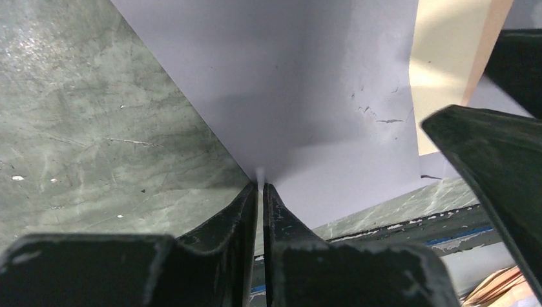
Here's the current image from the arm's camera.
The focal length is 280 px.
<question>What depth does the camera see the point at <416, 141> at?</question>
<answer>15.4 cm.</answer>
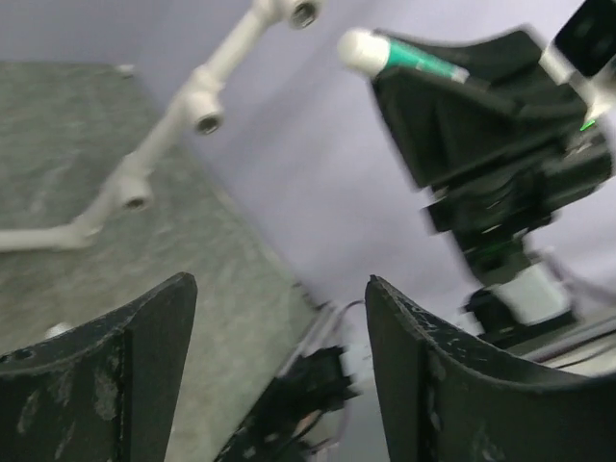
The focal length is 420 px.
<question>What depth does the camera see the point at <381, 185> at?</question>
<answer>83.3 cm.</answer>
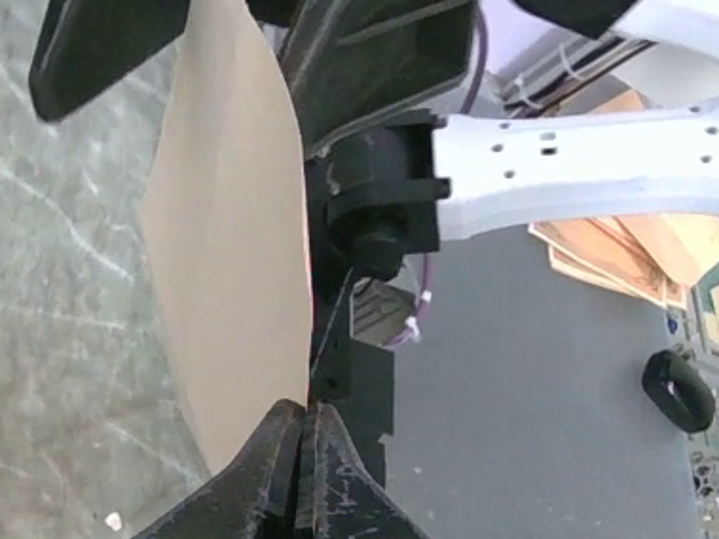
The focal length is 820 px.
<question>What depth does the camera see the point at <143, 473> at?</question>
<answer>47.0 cm.</answer>
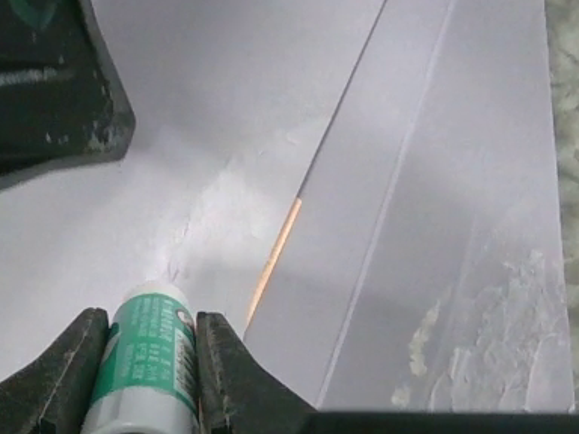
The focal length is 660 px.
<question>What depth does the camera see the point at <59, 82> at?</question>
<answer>13.7 cm.</answer>
